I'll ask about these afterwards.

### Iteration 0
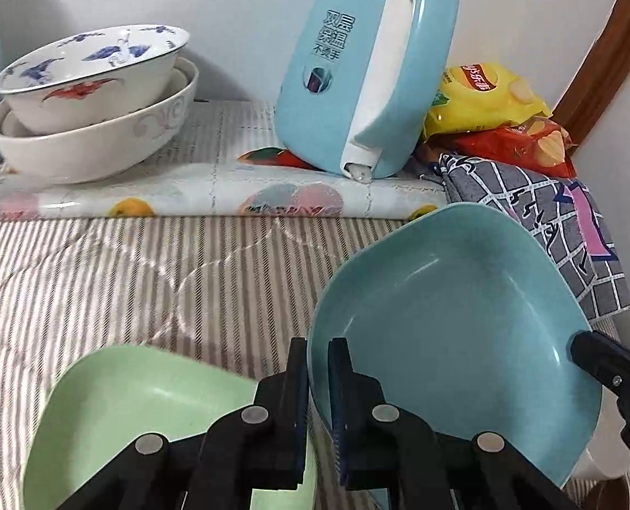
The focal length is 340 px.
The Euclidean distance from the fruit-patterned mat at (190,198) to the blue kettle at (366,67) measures 6 inches.

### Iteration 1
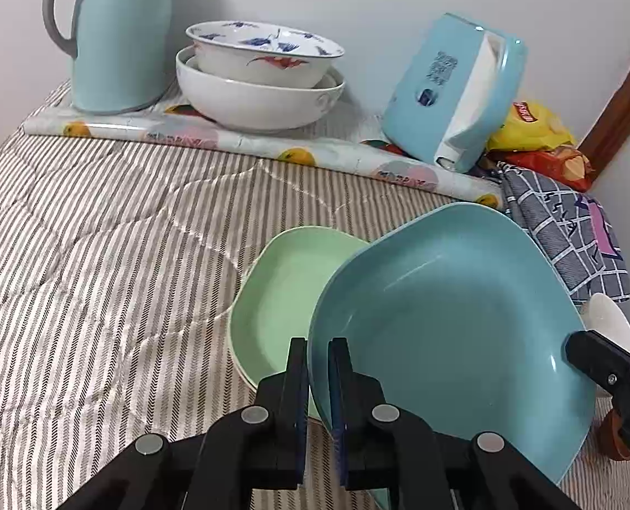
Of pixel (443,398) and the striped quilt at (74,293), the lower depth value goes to pixel (443,398).
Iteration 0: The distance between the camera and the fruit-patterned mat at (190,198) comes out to 9 inches.
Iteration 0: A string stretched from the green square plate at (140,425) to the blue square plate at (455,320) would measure 7 inches.
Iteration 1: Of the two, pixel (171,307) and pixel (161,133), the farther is pixel (161,133).
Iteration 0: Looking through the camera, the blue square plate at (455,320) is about 6 inches away.
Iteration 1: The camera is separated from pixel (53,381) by 6 inches.
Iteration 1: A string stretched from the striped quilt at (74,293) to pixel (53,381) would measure 3 inches.
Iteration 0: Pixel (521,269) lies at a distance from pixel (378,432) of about 5 inches.
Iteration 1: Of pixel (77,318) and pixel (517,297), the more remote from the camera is pixel (77,318).
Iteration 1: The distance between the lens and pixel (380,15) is 15 inches.
